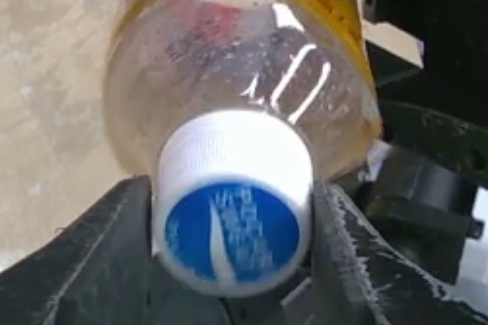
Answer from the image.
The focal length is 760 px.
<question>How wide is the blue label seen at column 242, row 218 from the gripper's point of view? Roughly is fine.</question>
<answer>1 in</answer>
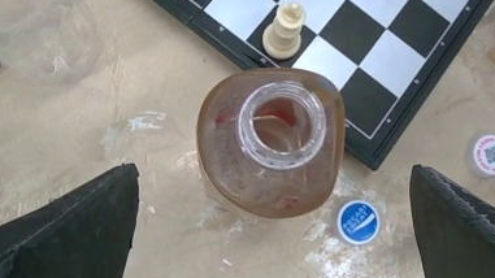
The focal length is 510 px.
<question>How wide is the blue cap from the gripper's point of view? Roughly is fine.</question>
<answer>1 in</answer>
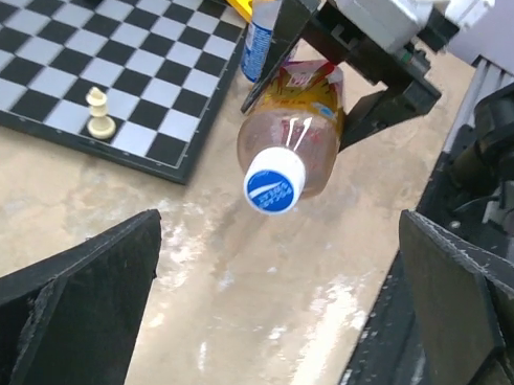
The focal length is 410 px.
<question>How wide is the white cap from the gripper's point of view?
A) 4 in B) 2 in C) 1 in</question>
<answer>C)</answer>
